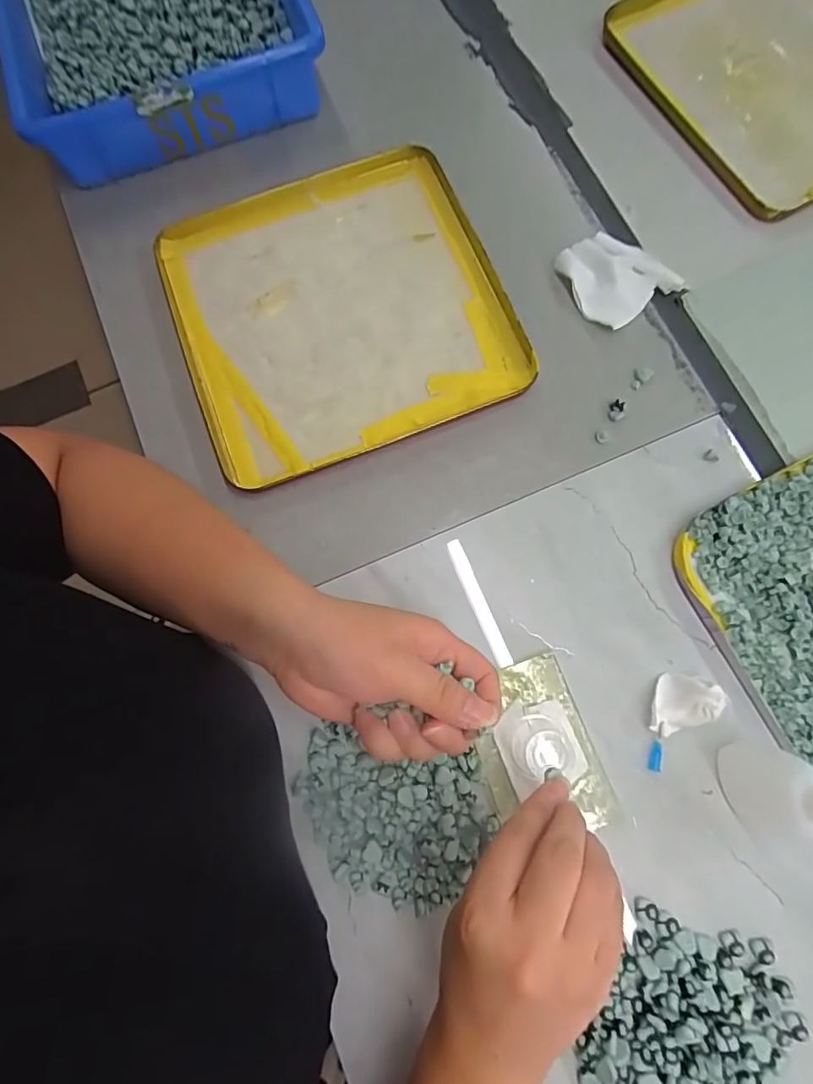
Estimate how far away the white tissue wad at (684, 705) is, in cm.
31.7
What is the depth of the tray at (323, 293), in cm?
39.7
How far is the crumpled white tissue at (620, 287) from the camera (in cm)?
39.2
